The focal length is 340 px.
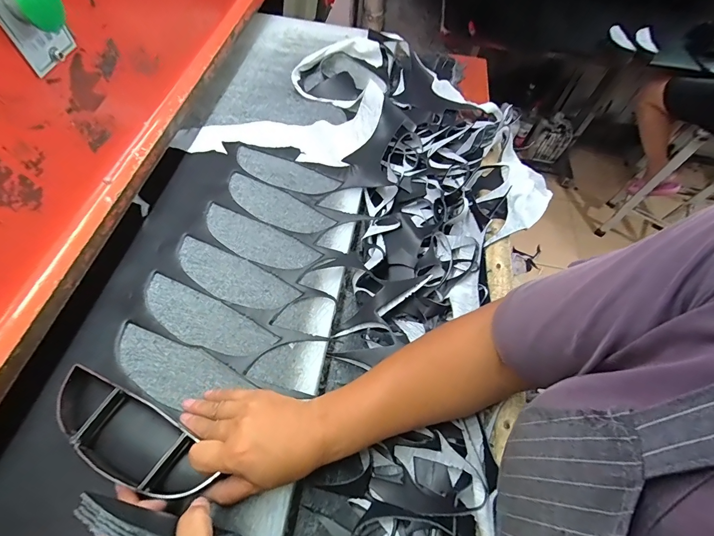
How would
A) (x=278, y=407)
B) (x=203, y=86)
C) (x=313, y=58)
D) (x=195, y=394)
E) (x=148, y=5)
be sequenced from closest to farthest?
(x=278, y=407), (x=195, y=394), (x=148, y=5), (x=203, y=86), (x=313, y=58)

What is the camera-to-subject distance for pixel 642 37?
1.229 meters

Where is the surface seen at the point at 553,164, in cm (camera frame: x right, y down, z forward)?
(117.4, -62.0, 205.2)

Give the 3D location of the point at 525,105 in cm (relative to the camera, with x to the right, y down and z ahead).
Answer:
(103.6, -100.0, 211.0)

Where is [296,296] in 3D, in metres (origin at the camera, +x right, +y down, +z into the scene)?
(-0.077, 0.037, 0.441)

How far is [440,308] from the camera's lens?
0.449 meters

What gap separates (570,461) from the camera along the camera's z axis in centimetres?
19.9

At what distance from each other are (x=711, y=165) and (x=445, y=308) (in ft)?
7.960

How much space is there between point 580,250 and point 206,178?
182.5cm

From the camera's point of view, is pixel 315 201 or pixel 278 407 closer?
pixel 278 407

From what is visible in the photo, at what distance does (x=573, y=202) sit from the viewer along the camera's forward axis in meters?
1.840

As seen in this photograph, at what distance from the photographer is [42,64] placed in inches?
12.62

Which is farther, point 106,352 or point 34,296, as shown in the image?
point 106,352

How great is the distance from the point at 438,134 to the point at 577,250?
1.492 m

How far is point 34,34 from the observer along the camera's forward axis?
0.310 meters

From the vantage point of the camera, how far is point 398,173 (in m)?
0.599

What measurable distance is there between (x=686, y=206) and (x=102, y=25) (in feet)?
7.262

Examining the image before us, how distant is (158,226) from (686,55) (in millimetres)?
1759

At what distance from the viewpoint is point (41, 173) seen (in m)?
0.340

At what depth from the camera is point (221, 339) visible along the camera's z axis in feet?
1.331

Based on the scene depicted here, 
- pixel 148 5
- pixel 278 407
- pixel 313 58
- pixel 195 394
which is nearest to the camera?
pixel 278 407

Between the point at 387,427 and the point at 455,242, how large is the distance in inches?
11.14

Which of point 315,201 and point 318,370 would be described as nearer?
point 318,370
